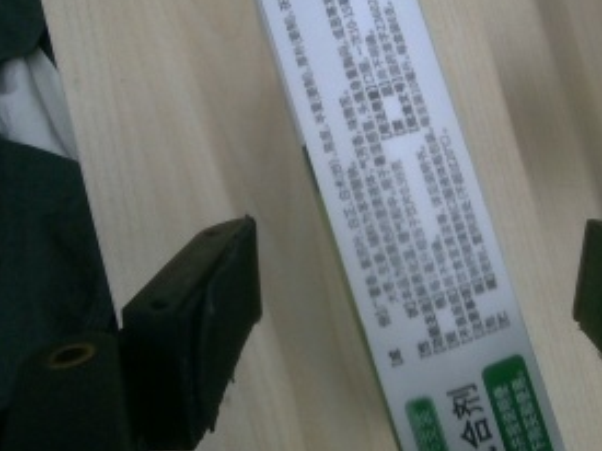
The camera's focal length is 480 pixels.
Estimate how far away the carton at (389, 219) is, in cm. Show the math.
Real span ≈ 2.5 cm
Edges: (336, 237), (480, 191)
Span in the image = sqrt((480 - 336)^2 + (237 - 191)^2) = 151 px
Distance = focal length * real span / span in the image = 480 * 2.5 / 151 = 7.9 cm
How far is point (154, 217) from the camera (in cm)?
16.7
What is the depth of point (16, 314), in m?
0.23
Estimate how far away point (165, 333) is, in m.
0.07
